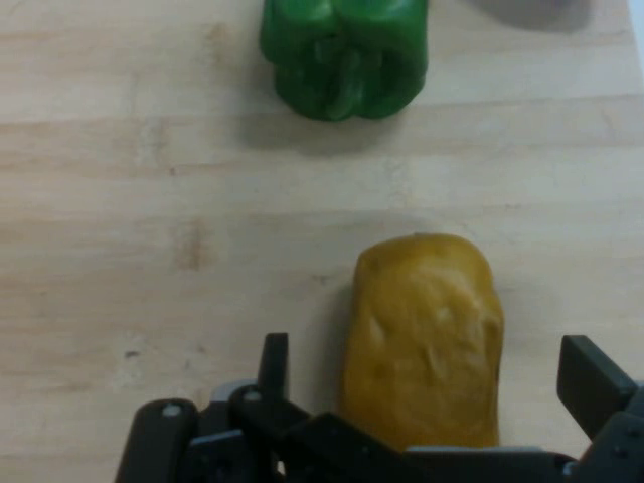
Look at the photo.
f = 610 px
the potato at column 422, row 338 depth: 19.9 cm
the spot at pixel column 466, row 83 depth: 27.7 cm
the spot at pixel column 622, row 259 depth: 25.3 cm
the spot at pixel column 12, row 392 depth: 25.0 cm
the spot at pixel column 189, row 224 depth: 26.5 cm
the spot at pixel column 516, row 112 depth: 27.2 cm
